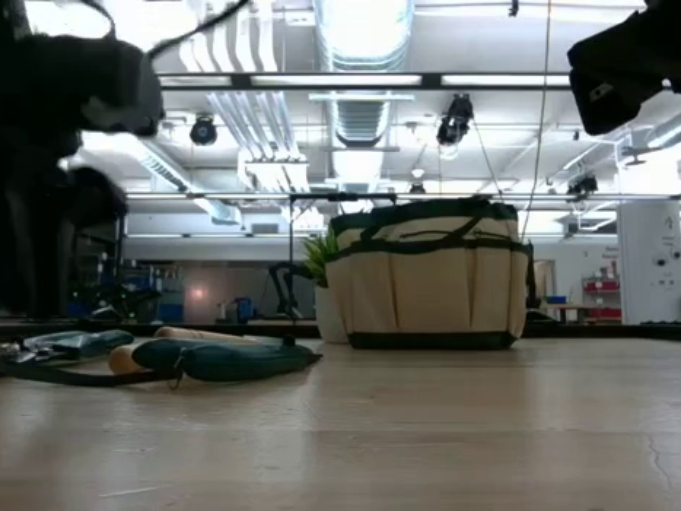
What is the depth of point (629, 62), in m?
0.30
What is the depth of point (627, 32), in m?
0.29
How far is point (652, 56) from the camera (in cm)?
29.2
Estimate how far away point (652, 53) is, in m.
0.29
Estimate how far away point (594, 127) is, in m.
0.39
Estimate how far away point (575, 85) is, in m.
0.40
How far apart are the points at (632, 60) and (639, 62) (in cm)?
0.5
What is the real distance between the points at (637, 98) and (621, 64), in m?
0.05
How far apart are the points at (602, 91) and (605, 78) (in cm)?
7.9
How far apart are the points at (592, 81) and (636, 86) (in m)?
0.09
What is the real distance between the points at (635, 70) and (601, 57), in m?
0.04
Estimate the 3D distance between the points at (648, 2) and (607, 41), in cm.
9.4
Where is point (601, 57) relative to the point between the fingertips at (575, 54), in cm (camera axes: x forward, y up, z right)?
-0.6, -0.5, 1.3
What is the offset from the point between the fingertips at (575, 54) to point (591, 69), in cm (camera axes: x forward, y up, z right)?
0.6, -0.7, 1.3
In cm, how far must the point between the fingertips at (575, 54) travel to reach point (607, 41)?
1.9
